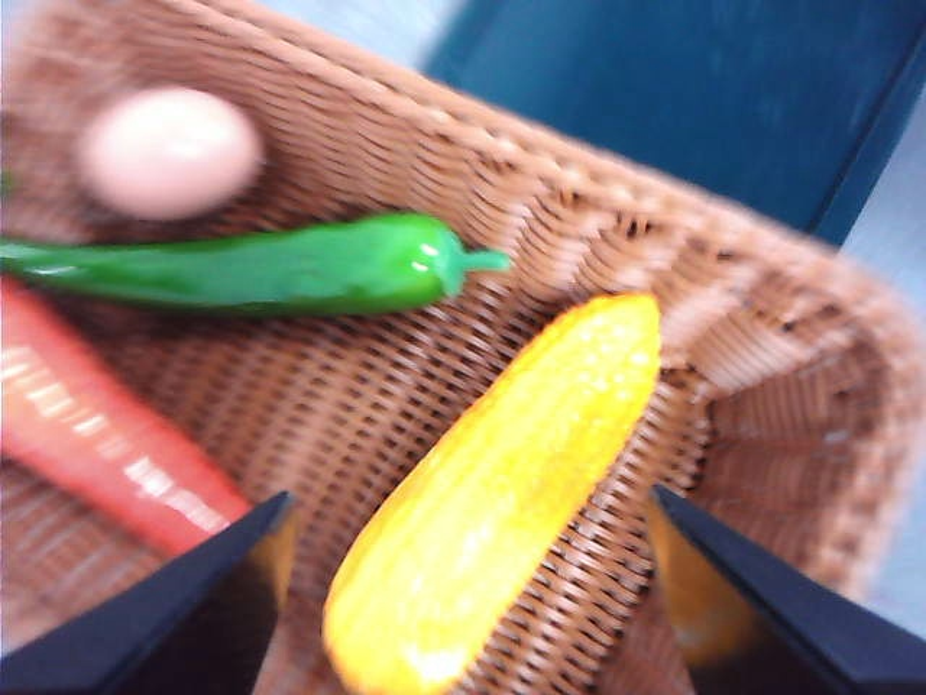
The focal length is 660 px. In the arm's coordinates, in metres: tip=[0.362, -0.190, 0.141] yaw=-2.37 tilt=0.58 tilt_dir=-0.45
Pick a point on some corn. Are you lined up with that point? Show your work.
Corn: pixel (498, 493)
Spot straight below the gripper: (527, 493)
Error right in the picture ≈ -0.007 m
Error up in the picture ≈ 0.000 m
Picture right, in the arm's axes = (cos(yaw), sin(yaw)) = (cos(-2.37), sin(-2.37)) = (-0.717, -0.697)
Picture up, in the arm's axes = (-sin(yaw), cos(yaw)) = (0.697, -0.717)
Move = error right * picture right + error up * picture up = -0.007 * (-0.717, -0.697) + 0.000 * (0.697, -0.717) = (0.005, 0.005) m
New position = tip + move = (0.362, -0.190) + (0.005, 0.005) = (0.367, -0.185) m
Length of the move = sqrt(0.005^2 + 0.005^2) = 0.007 m
Lined up (within 0.02 m)? 0.007 < 0.02, so yes
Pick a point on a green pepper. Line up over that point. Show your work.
Green pepper: pixel (274, 268)
Spot straight below the gripper: (527, 493)
Error right in the picture ≈ -0.085 m
Error up in the picture ≈ 0.073 m
Picture right, in the arm's axes = (cos(yaw), sin(yaw)) = (cos(-2.37), sin(-2.37)) = (-0.717, -0.697)
Picture up, in the arm's axes = (-sin(yaw), cos(yaw)) = (0.697, -0.717)
Move = error right * picture right + error up * picture up = -0.085 * (-0.717, -0.697) + 0.073 * (0.697, -0.717) = (0.112, 0.007) m
New position = tip + move = (0.362, -0.190) + (0.112, 0.007) = (0.474, -0.183) m
Length of the move = sqrt(0.112^2 + 0.007^2) = 0.112 m
Lined up before moving (within 0.02 m)? 0.112 >= 0.02, so no
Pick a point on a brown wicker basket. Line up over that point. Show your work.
Brown wicker basket: pixel (753, 333)
Spot straight below the gripper: (527, 493)
Error right in the picture ≈ 0.065 m
Error up in the picture ≈ 0.045 m
Picture right, in the arm's axes = (cos(yaw), sin(yaw)) = (cos(-2.37), sin(-2.37)) = (-0.717, -0.697)
Picture up, in the arm's axes = (-sin(yaw), cos(yaw)) = (0.697, -0.717)
Move = error right * picture right + error up * picture up = 0.065 * (-0.717, -0.697) + 0.045 * (0.697, -0.717) = (-0.015, -0.078) m
New position = tip + move = (0.362, -0.190) + (-0.015, -0.078) = (0.347, -0.268) m
Length of the move = sqrt((-0.015)^2 + (-0.078)^2) = 0.079 m
Lined up before moving (within 0.02 m)? 0.079 >= 0.02, so no
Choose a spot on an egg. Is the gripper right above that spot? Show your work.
Egg: pixel (172, 151)
Spot straight below the gripper: (527, 493)
Error right in the picture ≈ -0.118 m
Error up in the picture ≈ 0.113 m
Picture right, in the arm's axes = (cos(yaw), sin(yaw)) = (cos(-2.37), sin(-2.37)) = (-0.717, -0.697)
Picture up, in the arm's axes = (-sin(yaw), cos(yaw)) = (0.697, -0.717)
Move = error right * picture right + error up * picture up = -0.118 * (-0.717, -0.697) + 0.113 * (0.697, -0.717) = (0.163, 0.001) m
New position = tip + move = (0.362, -0.190) + (0.163, 0.001) = (0.525, -0.189) m
Length of the move = sqrt(0.163^2 + 0.001^2) = 0.163 m
Lined up (within 0.02 m)? 0.163 >= 0.02, so no
